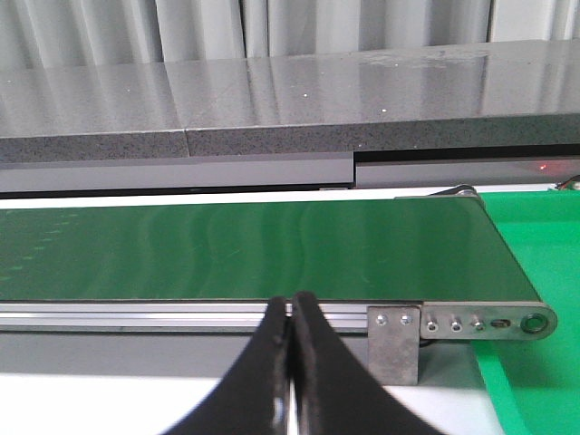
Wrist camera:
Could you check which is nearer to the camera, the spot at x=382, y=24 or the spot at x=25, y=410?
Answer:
The spot at x=25, y=410, by the look of it.
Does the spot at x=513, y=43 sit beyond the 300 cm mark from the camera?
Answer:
nope
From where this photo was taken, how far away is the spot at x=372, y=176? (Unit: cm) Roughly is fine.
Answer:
Roughly 61 cm from the viewpoint.
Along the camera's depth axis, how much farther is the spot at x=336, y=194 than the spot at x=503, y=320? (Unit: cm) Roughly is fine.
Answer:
Around 32 cm, I think.
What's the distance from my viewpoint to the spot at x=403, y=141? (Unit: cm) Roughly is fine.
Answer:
Approximately 57 cm.
